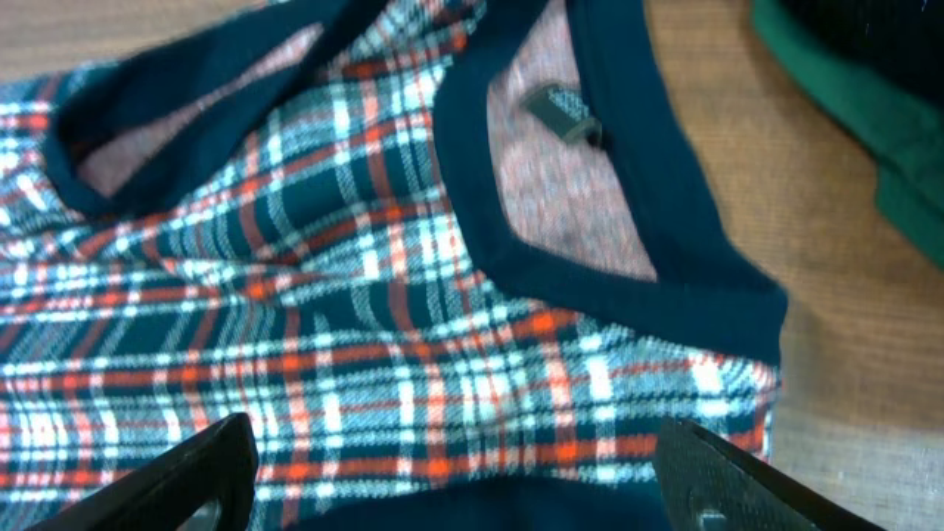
Query: Which ways, and how much each, should the gripper shift so its fingertips land on the green fabric at pixel (893, 120)?
Result: Right 13.1 cm, then up 5.1 cm, then forward 8.0 cm
Query: How far forward until the jaws are level with the navy-trimmed armhole at pixel (713, 307)?
Result: About 5.4 cm
Query: What's the distance between the gripper's fingertips and the plaid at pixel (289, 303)?
Result: About 10.5 cm
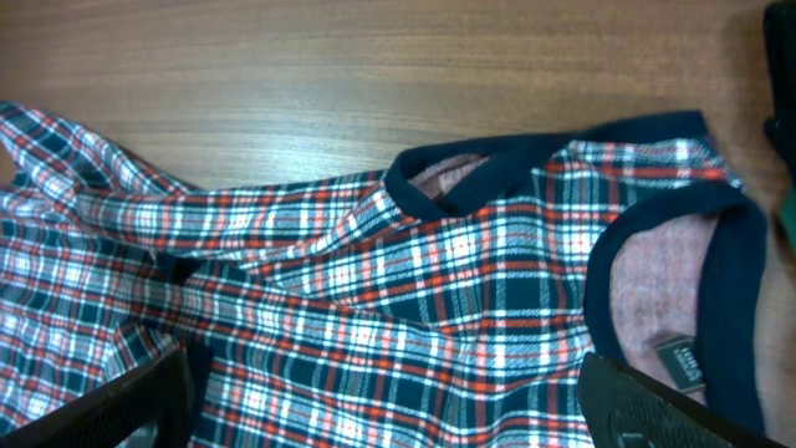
Query: How far forward until the jaws are level with the plaid?
Result: About 17.5 cm
Query: What's the distance between the gripper's fingertips and the navy-trimmed armhole at pixel (734, 265)?
Result: About 23.7 cm
